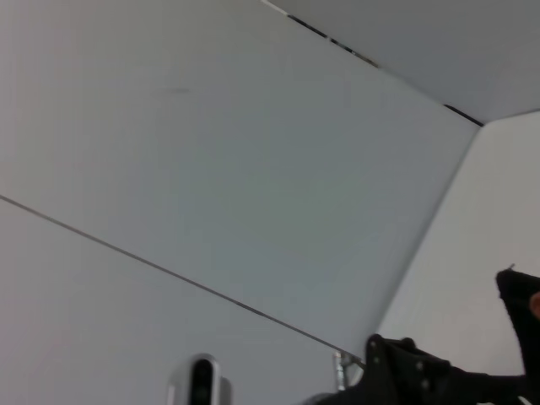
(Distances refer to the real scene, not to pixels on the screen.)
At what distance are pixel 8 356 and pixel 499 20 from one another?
68.5cm

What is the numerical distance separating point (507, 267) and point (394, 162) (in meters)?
0.241

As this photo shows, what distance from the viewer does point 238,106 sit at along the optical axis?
69.8 centimetres

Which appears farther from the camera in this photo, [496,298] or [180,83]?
[180,83]

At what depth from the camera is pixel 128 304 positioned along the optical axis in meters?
0.676

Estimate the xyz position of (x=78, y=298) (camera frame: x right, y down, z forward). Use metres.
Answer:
(-0.253, 0.122, 0.663)

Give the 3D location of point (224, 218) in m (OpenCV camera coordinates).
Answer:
(-0.071, 0.021, 0.699)

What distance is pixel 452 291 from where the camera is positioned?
0.634 metres

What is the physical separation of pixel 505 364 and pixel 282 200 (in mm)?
344

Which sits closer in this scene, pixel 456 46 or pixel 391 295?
pixel 456 46

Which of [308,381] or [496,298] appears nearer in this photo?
[496,298]

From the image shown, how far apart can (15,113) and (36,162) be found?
6.5 centimetres

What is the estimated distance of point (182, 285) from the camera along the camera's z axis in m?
0.689

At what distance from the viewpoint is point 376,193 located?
74.4 centimetres

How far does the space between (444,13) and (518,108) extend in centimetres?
20.9

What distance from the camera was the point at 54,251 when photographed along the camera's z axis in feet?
2.150

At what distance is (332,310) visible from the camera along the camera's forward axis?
738mm

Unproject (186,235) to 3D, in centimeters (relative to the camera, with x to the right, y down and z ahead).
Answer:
(-12.0, 4.3, 68.9)

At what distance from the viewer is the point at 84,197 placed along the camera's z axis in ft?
2.168

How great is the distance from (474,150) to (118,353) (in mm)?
574

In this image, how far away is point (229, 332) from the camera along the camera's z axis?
706 mm
